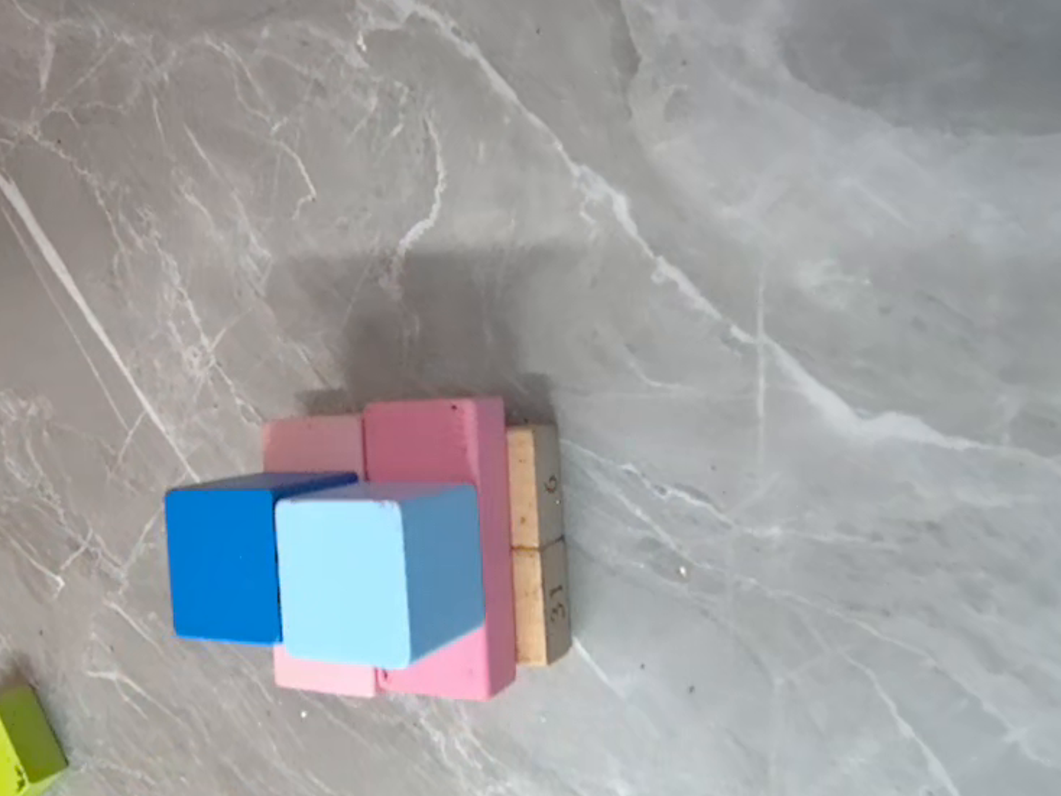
The light-blue cube near <375, 551> — how wide is it in reality? Reply in plain English. Answer: The light-blue cube near <375, 551> is roughly 4.1 cm across.
Can you tell how far the dark-blue cube near <220, 515> is from the camera? Reply in plain English. Answer: The camera is separated from the dark-blue cube near <220, 515> by 20.0 cm.
